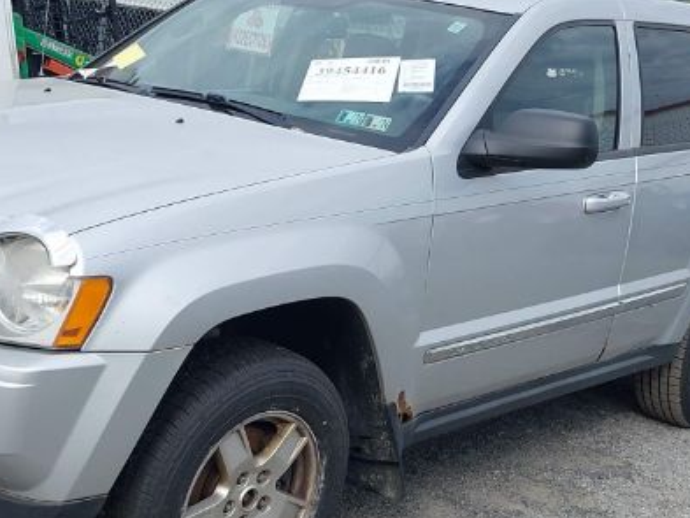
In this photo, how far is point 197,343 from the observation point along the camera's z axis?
313 centimetres

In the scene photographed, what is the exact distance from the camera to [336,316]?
3518 millimetres

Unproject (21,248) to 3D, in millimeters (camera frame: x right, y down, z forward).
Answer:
(-759, -25, 2792)

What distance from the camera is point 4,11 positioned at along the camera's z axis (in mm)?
7020

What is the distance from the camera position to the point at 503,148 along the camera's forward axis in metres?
3.69

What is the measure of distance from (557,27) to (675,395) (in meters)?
2.00

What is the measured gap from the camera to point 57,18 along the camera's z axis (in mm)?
12155

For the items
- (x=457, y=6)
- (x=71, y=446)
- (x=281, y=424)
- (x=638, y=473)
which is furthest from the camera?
(x=638, y=473)

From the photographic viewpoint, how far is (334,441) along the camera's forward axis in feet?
11.4

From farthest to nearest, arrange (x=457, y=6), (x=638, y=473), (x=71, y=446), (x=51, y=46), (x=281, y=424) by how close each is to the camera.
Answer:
(x=51, y=46) > (x=638, y=473) > (x=457, y=6) > (x=281, y=424) > (x=71, y=446)

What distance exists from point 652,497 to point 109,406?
2759 mm

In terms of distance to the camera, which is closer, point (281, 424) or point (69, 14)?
point (281, 424)

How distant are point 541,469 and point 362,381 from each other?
161 centimetres

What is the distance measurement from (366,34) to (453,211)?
82 cm

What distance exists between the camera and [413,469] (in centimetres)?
478

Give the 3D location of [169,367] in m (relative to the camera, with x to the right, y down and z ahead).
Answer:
(-0.43, 0.26, 2.90)

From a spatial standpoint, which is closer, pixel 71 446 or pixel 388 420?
pixel 71 446

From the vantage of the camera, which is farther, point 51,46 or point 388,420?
point 51,46

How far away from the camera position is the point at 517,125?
3.69 m

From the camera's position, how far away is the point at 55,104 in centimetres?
393

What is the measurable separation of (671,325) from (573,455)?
26.8 inches

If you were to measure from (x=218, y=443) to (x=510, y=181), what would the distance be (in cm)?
136

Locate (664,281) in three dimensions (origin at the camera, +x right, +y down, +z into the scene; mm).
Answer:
(1275, 92, 4900)
